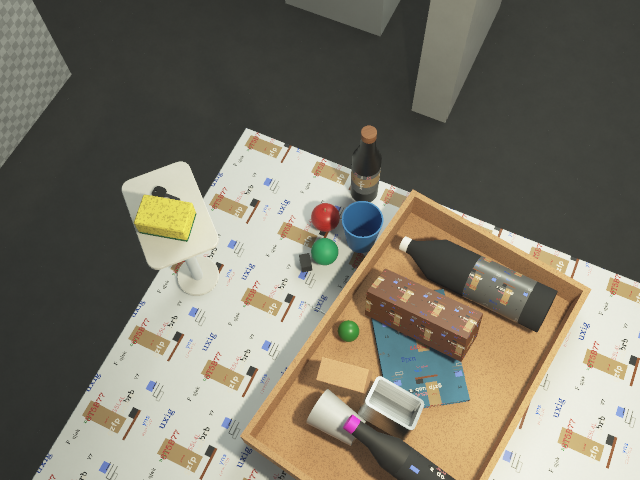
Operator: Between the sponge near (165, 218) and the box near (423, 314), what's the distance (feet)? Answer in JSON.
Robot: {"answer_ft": 1.6}
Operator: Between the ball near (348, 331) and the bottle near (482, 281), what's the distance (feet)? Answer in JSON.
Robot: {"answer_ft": 0.9}
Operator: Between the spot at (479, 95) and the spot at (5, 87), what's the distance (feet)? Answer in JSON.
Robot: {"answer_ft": 5.8}
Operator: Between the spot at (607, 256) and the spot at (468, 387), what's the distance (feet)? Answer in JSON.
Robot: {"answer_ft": 4.4}
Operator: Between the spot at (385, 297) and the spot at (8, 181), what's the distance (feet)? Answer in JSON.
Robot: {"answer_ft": 6.1}
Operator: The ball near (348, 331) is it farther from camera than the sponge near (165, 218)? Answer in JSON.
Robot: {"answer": true}
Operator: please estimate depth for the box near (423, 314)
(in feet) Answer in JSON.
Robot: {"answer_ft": 4.3}
